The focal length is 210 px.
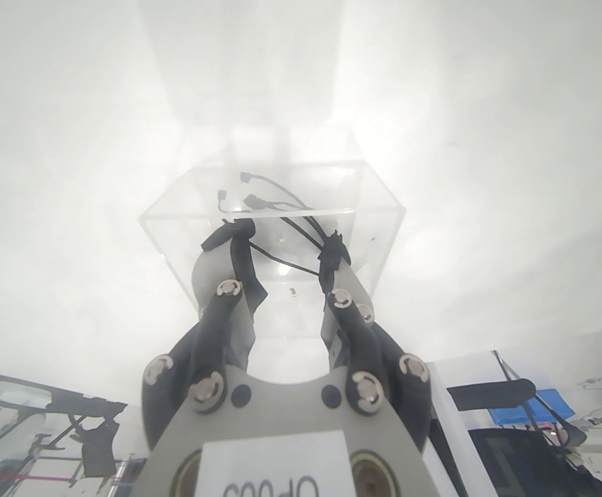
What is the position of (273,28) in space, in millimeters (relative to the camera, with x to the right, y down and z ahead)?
(-6, -78, 75)

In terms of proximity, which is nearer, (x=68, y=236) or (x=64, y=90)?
(x=64, y=90)

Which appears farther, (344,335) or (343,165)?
(343,165)

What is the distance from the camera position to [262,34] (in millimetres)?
76

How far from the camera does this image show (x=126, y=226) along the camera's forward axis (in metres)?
0.13

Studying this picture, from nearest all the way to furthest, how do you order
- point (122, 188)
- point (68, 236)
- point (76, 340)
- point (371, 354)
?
point (371, 354) < point (122, 188) < point (68, 236) < point (76, 340)

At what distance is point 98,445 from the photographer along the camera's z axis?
5.545 feet

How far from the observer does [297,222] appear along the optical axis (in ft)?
0.43

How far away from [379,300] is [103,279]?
0.23 meters

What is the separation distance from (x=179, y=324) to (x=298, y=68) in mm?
225

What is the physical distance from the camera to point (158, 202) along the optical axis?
0.12 m

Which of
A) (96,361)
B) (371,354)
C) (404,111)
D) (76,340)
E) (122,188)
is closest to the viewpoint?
(371,354)

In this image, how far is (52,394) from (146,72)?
2946mm

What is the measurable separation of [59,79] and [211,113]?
0.201 ft

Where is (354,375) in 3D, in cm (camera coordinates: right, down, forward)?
(2.0, 3.8, 6.3)

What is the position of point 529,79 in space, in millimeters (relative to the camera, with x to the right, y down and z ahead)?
(95, -66, 83)

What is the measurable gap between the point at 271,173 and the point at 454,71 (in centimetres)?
8.5

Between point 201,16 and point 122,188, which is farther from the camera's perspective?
point 122,188

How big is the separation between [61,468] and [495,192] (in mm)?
5843

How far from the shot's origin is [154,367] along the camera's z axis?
0.233 feet

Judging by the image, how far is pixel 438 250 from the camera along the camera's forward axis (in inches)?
5.53

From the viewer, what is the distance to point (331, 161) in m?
0.10

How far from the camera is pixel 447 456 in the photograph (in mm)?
291
